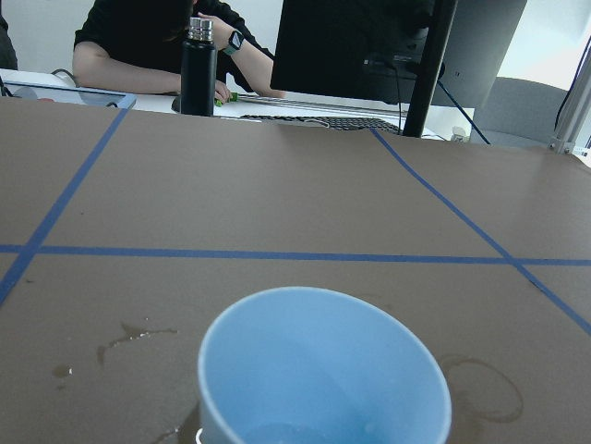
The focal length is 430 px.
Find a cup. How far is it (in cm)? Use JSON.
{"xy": [324, 370], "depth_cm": 18.2}
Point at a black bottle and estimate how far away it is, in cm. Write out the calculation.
Pixel: (198, 68)
Opposite edges: (181, 65), (216, 67)
Size in pixels = √((216 - 181)² + (67 - 65)²) = 35 px
True size ≈ 7.0 cm
Depth = focal length × true size / size in pixels = 430 × 7.0 / 35 = 86.0 cm
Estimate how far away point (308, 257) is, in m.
0.35
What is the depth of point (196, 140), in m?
0.57
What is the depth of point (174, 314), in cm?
26.5
